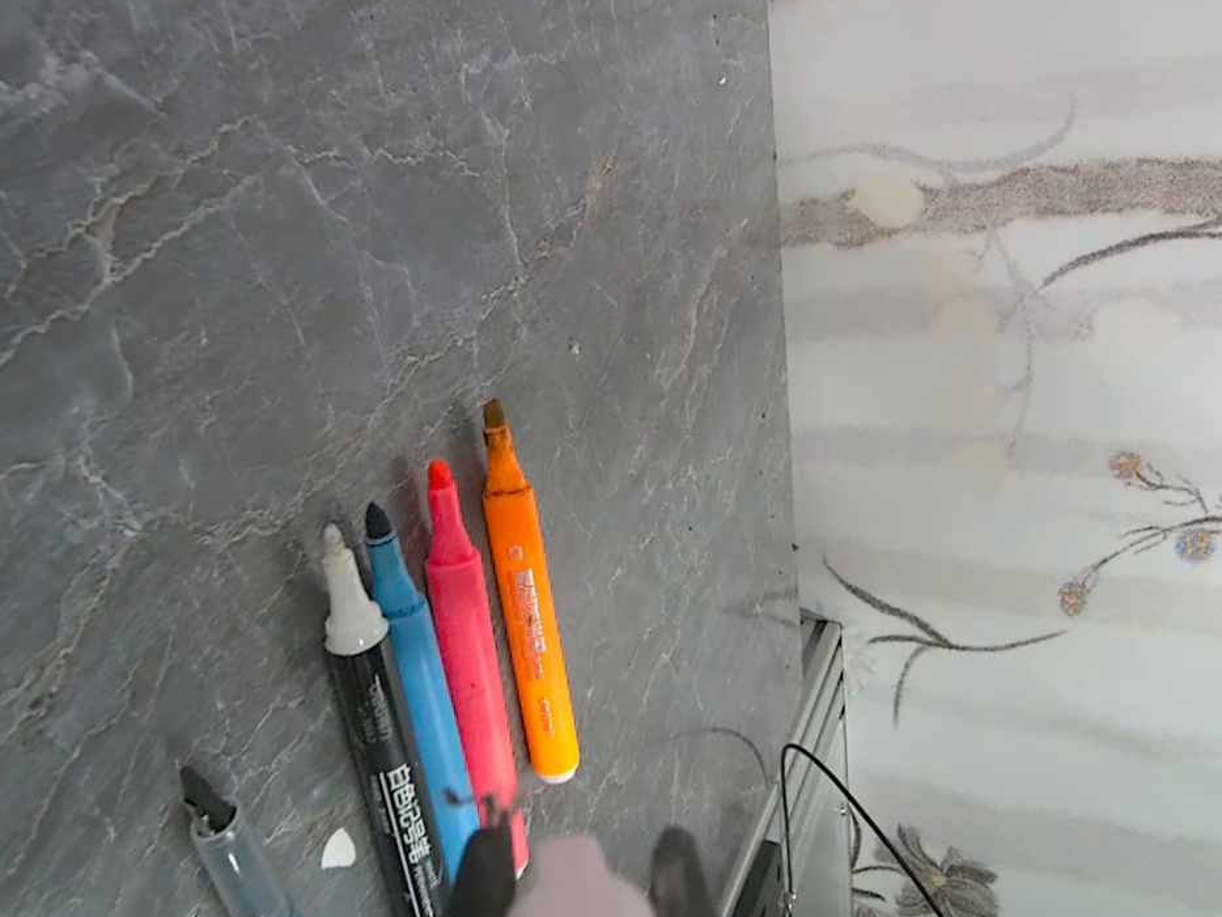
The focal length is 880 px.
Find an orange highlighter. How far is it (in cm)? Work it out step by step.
Location: (516, 535)
Endpoints: (491, 402), (559, 782)
Size in the image = √((559 − 491)² + (782 − 402)²) = 386 px
True size ≈ 11.9 cm
Depth = focal length × true size / size in the image = 880 × 11.9 / 386 = 27.1 cm
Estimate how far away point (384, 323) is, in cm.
22.1
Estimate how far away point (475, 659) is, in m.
0.237
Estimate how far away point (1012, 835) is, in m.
0.689
